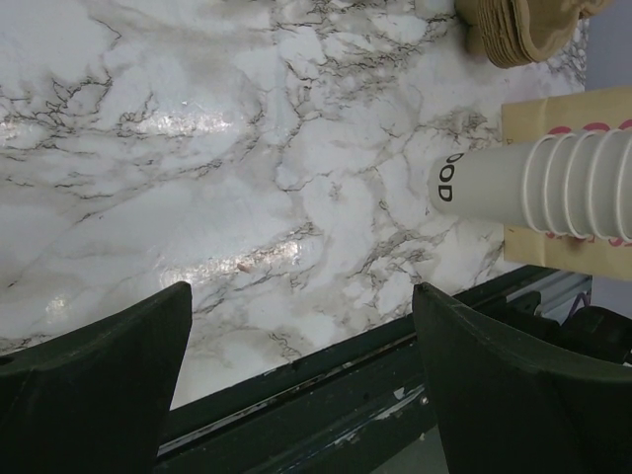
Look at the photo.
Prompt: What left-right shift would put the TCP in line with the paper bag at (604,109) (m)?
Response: Right by 0.306m

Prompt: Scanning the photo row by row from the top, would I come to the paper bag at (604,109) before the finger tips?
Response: Yes

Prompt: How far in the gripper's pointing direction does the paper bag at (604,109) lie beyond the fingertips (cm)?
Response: Approximately 28.1cm

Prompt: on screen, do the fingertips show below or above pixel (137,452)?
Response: Above

